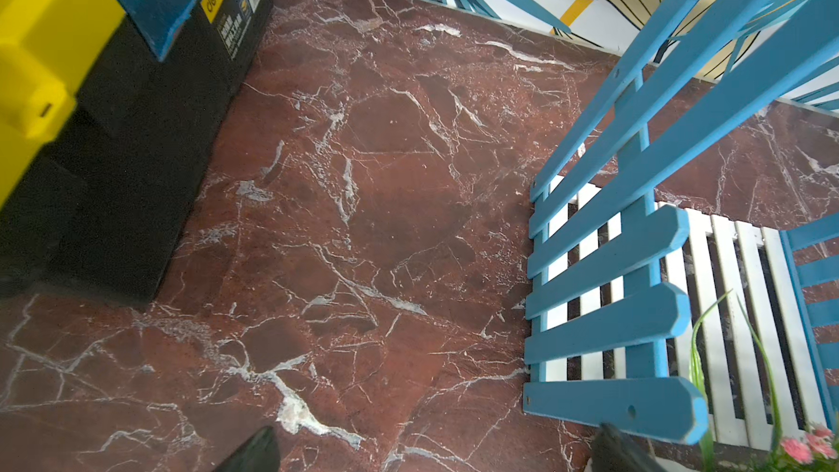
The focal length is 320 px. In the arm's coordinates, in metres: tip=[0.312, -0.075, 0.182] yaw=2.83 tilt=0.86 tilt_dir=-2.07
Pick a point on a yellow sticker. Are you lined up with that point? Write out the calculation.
Yellow sticker: pixel (210, 1)
Going straight down, the gripper lands at: (390, 407)
Error right in the image ≈ -0.161 m
Error up in the image ≈ 0.281 m
Image right, in the arm's axes = (cos(yaw), sin(yaw)) = (cos(2.83), sin(2.83)) = (-0.952, 0.307)
Image up, in the arm's axes = (-sin(yaw), cos(yaw)) = (-0.307, -0.952)
Move = error right · image right + error up · image up = -0.161 · (-0.952, 0.307) + 0.281 · (-0.307, -0.952) = (0.067, -0.317) m
Goal = tip + move = (0.312, -0.075) + (0.067, -0.317) = (0.379, -0.392) m
Distance to move = √(0.067² + (-0.317)²) = 0.324 m
Lined up (within 0.02 m)? 0.324 ≥ 0.02, so no
